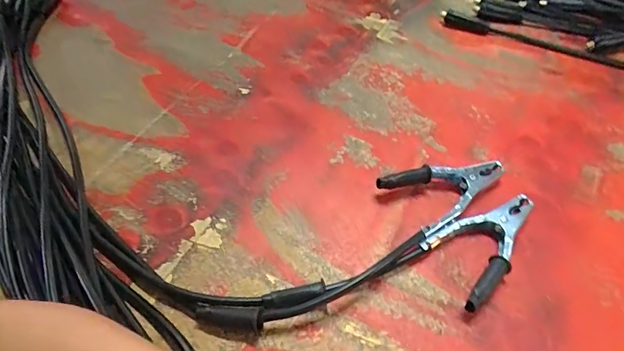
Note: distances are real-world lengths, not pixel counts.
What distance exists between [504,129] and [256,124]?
0.335m

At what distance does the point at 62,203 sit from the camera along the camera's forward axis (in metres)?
0.434

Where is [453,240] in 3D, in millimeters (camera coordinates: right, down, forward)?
(154, 71, 418)

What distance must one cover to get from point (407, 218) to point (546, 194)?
0.169m

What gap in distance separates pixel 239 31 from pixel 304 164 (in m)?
0.314

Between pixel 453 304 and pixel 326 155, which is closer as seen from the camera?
pixel 453 304

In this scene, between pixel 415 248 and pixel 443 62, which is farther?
pixel 443 62

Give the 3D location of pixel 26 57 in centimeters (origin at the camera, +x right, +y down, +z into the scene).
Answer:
(-46.3, -19.1, 62.5)

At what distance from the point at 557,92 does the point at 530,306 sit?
1.112ft

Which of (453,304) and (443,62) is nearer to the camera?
(453,304)

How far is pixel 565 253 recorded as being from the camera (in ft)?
1.314

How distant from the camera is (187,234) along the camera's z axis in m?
0.421

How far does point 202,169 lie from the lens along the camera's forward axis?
47.2cm

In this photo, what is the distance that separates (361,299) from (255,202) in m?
0.158

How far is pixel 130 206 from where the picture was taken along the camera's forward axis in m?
0.441

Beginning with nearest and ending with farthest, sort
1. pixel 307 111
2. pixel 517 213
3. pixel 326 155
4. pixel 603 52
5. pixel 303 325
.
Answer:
1. pixel 303 325
2. pixel 517 213
3. pixel 326 155
4. pixel 307 111
5. pixel 603 52

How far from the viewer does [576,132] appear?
20.16 inches

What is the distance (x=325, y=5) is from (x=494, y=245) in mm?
503

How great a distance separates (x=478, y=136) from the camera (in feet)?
1.661

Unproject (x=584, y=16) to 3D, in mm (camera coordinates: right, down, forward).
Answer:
(456, -266, 646)

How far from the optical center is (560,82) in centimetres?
56.8

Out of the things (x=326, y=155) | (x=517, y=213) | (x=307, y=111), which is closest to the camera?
(x=517, y=213)

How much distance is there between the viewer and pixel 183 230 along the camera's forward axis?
422 millimetres
